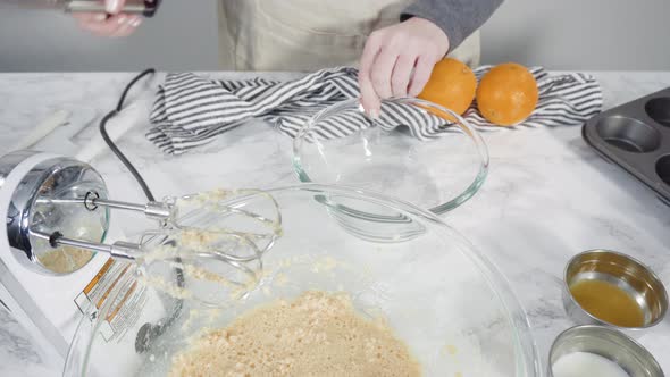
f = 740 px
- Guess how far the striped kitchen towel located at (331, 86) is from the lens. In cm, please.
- 89.7 cm
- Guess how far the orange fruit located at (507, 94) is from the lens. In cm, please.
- 85.4 cm
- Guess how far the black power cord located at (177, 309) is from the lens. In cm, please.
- 70.9 cm
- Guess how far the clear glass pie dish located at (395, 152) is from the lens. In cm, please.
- 88.4 cm
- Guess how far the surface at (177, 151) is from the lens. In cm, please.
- 87.2 cm
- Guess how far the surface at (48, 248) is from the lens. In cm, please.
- 59.2 cm
